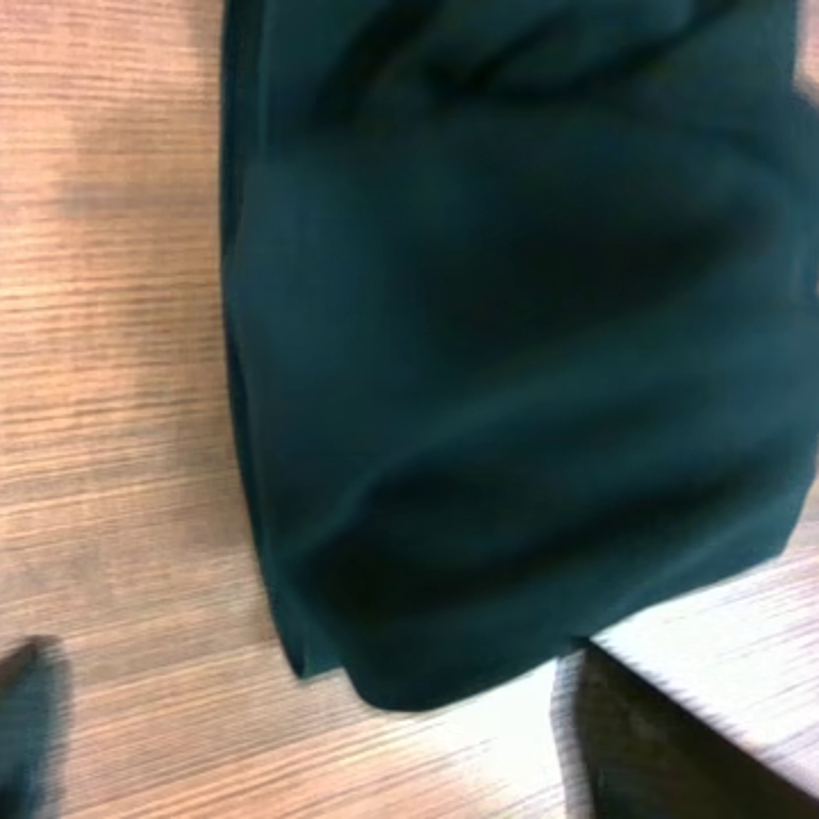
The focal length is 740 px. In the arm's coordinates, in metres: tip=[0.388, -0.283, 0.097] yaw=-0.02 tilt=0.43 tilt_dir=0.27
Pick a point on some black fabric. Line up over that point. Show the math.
Black fabric: pixel (531, 203)
Where the gripper would land: (145, 412)
Gap right in the image ≈ 0.100 m
Gap up in the image ≈ 0.051 m
Image right, in the arm's axes = (cos(yaw), sin(yaw)) = (cos(-0.02), sin(-0.02)) = (1.000, -0.020)
Image up, in the arm's axes = (-sin(yaw), cos(yaw)) = (0.020, 1.000)
Move = gap right × image right + gap up × image up = 0.100 × (1.000, -0.020) + 0.051 × (0.020, 1.000) = (0.101, 0.049) m
New position = tip + move = (0.388, -0.283) + (0.101, 0.049) = (0.489, -0.234) m
Length of the move = √(0.101² + 0.049²) = 0.112 m
Lined up before the move (within 0.02 m)? 0.112 ≥ 0.02, so no
